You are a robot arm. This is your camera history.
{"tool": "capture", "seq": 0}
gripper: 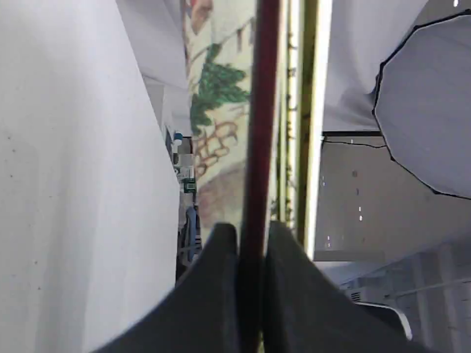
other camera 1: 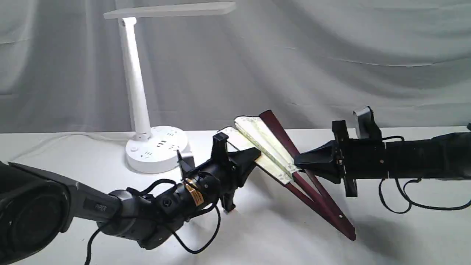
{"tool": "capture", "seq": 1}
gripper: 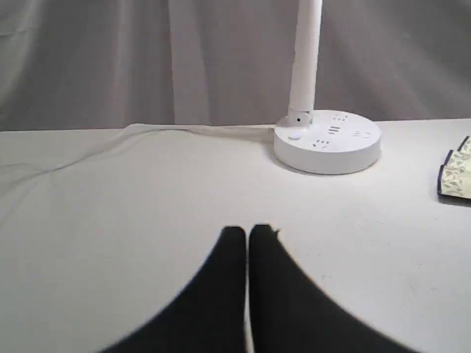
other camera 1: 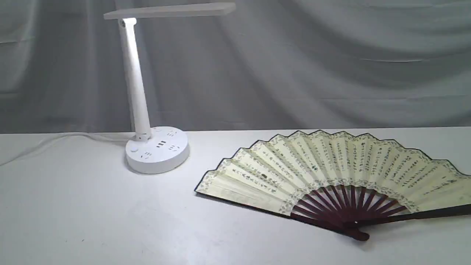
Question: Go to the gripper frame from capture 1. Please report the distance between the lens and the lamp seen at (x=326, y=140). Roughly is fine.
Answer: 2 feet

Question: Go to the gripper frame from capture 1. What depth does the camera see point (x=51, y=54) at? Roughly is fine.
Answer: 5 feet

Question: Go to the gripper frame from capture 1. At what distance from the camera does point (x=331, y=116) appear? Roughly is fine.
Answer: 2 feet

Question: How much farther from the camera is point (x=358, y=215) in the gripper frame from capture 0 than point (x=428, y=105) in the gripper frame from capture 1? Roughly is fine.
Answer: 14 feet

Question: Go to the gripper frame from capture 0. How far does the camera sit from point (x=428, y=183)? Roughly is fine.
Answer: 7 feet

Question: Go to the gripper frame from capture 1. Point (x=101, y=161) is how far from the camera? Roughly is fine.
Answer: 2 feet

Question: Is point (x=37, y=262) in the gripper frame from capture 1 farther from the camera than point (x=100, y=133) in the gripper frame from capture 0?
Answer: Yes

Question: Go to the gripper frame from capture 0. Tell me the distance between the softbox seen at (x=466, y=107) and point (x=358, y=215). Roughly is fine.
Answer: 12 feet

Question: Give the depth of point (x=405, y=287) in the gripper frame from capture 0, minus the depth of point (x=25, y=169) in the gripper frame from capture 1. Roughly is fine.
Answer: 15 feet

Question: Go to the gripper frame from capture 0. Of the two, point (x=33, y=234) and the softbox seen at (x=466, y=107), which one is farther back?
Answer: The softbox seen at (x=466, y=107)

